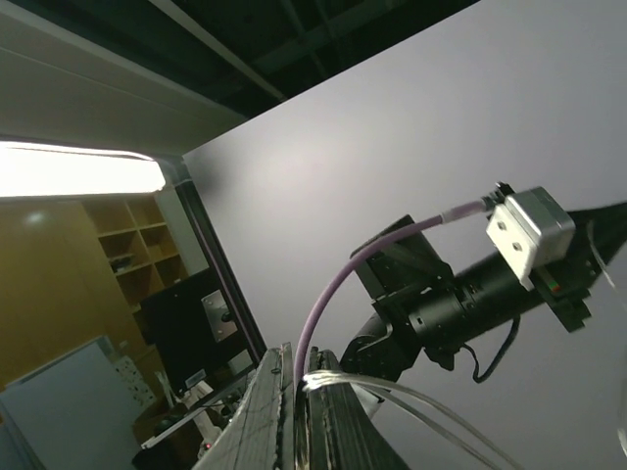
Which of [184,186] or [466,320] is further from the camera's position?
[184,186]

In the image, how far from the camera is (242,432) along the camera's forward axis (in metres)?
0.056

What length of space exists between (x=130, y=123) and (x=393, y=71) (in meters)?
2.973

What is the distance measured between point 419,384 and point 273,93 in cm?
346.1

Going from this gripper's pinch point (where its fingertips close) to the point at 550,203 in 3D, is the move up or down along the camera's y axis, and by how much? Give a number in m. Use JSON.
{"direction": "up", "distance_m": 0.056}

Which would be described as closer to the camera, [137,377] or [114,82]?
[114,82]

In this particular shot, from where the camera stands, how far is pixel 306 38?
3433 millimetres

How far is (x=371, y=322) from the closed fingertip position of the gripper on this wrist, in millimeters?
295

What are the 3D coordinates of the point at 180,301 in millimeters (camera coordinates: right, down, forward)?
(-287, 145, 838)

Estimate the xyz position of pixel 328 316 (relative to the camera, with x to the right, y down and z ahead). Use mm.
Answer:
(34, 161, 752)

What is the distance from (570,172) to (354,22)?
132.06 inches

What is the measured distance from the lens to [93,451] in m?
3.015

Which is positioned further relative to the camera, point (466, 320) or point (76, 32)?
point (76, 32)

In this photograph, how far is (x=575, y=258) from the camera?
0.912ft

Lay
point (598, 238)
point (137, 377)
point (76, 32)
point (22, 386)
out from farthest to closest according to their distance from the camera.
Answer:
point (137, 377)
point (22, 386)
point (76, 32)
point (598, 238)

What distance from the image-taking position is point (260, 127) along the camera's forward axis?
72.8cm

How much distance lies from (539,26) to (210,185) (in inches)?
25.25

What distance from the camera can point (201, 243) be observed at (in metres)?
0.758

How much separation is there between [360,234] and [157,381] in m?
3.742

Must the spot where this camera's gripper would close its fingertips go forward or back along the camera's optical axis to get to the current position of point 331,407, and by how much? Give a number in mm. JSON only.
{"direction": "back", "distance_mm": 25}

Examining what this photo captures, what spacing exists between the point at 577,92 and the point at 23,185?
80.0cm

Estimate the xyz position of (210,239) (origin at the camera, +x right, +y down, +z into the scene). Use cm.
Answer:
(-20.2, 0.9, 76.2)

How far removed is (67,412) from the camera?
2984 millimetres

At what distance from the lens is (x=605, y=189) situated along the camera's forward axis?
63.5 cm

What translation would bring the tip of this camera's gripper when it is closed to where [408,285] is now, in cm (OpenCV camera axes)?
(8.5, 1.1, 24.7)

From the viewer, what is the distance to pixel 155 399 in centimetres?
364.2

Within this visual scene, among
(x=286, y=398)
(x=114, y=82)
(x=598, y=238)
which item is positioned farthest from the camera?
(x=114, y=82)
